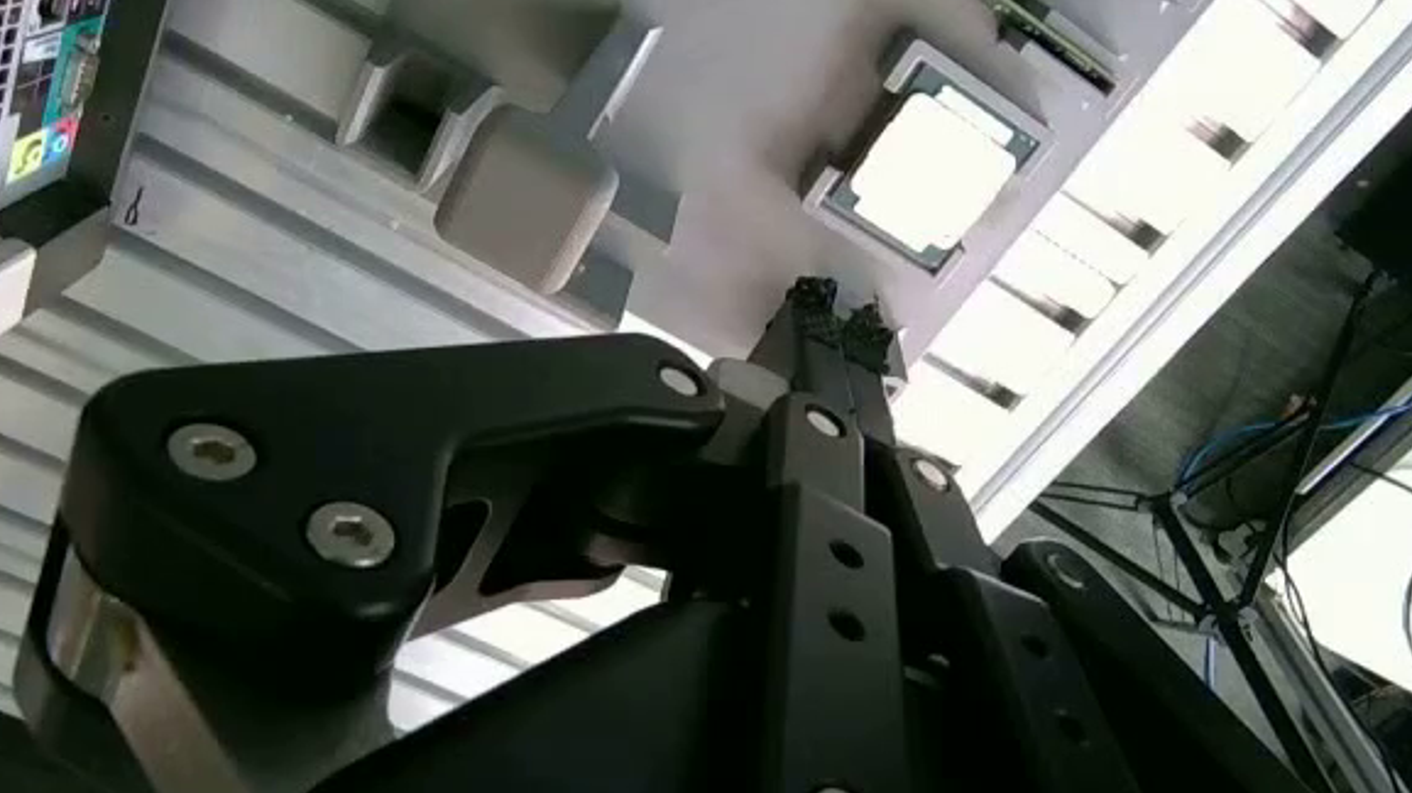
Which direction, left or right, would a camera pan that heads away from the green circuit strip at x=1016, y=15?
Left
Which side edge of the image is the green circuit strip close to, left or right?
Right
